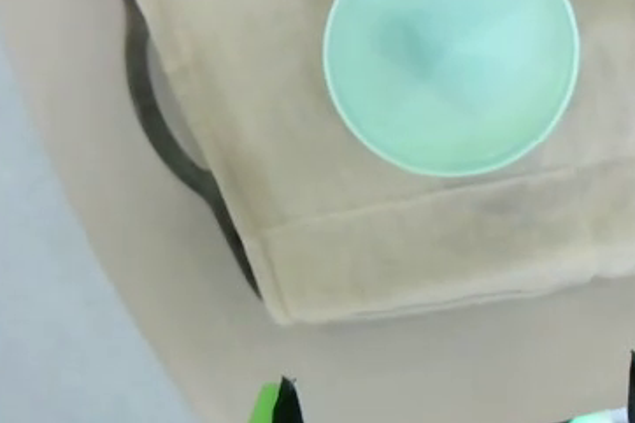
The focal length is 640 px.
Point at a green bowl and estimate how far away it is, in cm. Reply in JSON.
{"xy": [449, 53], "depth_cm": 30.9}
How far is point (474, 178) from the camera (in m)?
0.360
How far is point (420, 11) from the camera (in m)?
0.304
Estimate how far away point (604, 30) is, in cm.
33.1
